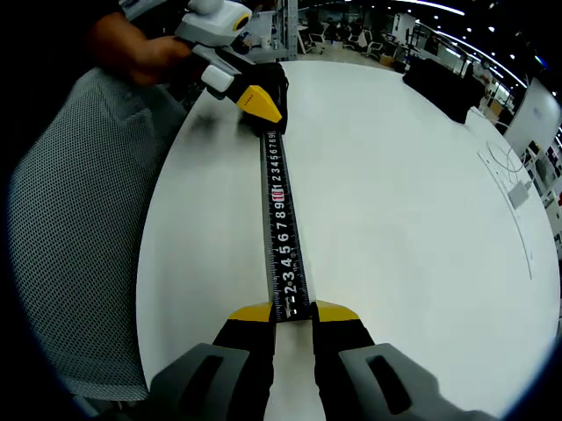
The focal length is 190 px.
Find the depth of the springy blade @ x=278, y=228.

about 0.14m

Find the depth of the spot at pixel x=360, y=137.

about 0.22m

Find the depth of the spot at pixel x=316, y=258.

about 0.14m

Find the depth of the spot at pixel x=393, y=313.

about 0.12m

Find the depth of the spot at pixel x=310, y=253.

about 0.14m

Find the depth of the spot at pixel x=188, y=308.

about 0.12m

